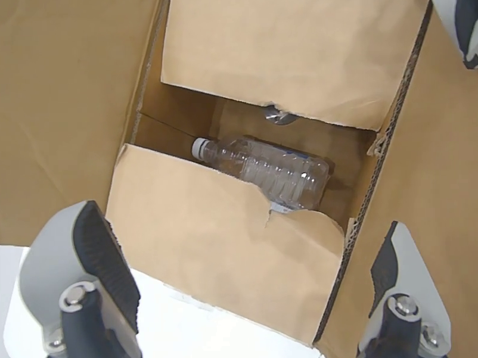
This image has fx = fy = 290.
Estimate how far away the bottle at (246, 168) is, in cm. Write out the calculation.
Real span ≈ 18.8 cm
Edge pixels: (192, 153), (323, 191)
Span in pixels = √((323 − 192)² + (191 − 153)²) = 136 px
Depth = focal length × real span / span in pixels = 290 × 18.8 / 136 = 40.1 cm
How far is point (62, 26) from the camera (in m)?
0.239
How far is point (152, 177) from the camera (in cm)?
30.0
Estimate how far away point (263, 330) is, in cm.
39.2
